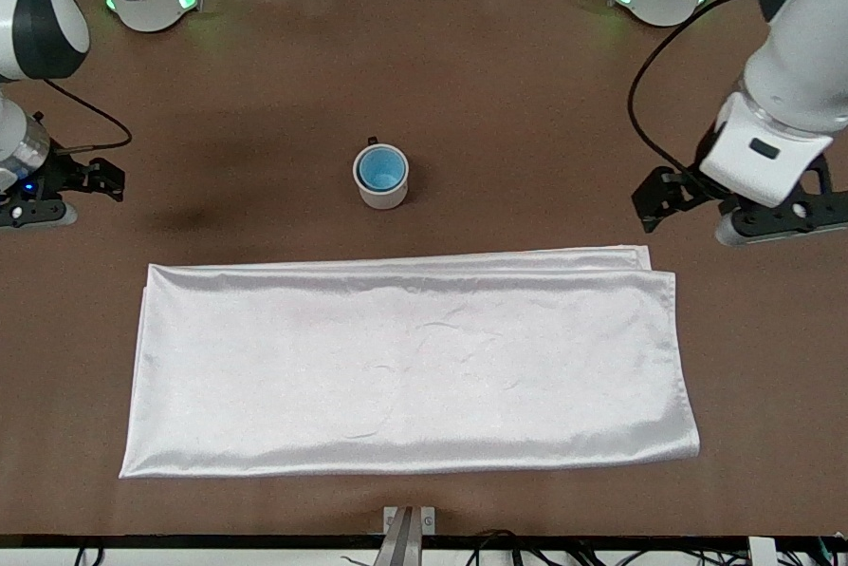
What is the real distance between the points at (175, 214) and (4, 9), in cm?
55.2
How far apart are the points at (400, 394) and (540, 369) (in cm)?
23.2
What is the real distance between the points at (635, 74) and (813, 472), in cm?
74.6
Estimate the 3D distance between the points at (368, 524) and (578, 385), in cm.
39.6
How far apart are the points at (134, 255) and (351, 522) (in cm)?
59.0
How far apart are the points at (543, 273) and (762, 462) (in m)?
0.442
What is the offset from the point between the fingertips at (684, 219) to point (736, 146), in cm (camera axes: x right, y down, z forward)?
-5.2, -5.4, -20.2
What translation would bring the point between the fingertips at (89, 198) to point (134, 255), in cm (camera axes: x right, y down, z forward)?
-2.1, 9.4, 20.3
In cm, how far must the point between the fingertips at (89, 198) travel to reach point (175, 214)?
23.4
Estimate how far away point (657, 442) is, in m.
0.971
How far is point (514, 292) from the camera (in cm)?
106.6
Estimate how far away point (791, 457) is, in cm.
98.0
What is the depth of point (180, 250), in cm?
112.2
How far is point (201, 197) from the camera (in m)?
1.156
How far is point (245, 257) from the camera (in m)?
1.115
